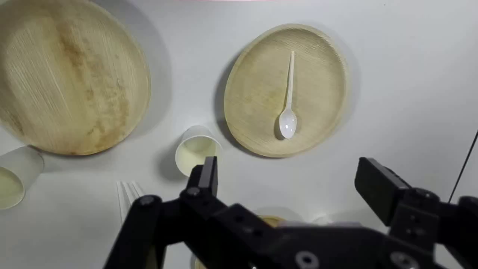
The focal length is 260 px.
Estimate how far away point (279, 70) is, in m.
0.47
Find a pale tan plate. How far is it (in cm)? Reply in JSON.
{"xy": [254, 93], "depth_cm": 48.0}
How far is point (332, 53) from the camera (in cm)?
47.1
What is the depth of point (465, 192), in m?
0.68
